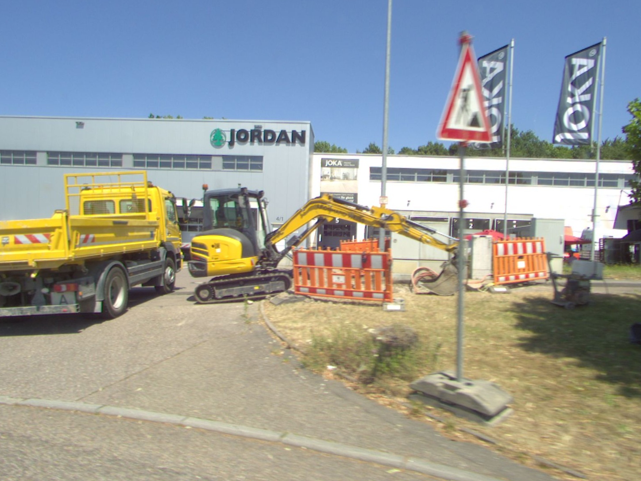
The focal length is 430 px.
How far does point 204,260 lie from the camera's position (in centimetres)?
957

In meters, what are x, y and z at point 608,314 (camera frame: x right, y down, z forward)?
(4.92, 1.21, 7.45)

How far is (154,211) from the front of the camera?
11206 millimetres

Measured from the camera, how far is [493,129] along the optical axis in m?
3.94

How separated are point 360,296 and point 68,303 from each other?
5113 mm

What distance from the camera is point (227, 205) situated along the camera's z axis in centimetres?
1008

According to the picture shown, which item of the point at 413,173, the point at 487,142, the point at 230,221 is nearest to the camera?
the point at 487,142

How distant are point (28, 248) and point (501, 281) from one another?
29.9ft

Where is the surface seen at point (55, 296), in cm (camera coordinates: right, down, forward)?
(-442, 89, 716)

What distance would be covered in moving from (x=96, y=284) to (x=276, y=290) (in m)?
3.56

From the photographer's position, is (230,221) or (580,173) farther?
(580,173)

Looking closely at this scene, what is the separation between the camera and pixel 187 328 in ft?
23.7

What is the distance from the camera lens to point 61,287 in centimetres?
700

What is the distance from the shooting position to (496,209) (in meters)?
39.6

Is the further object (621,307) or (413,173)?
(413,173)

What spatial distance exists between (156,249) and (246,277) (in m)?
2.50

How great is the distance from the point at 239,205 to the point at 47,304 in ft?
16.1

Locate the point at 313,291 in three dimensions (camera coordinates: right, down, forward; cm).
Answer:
(-16, 100, 888)

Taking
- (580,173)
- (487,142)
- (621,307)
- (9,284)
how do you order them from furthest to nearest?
(580,173)
(621,307)
(9,284)
(487,142)

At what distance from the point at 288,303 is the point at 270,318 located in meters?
1.11

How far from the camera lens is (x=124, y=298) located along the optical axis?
8.64 metres

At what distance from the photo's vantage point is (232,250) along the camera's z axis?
31.1ft

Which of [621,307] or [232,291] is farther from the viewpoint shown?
[232,291]
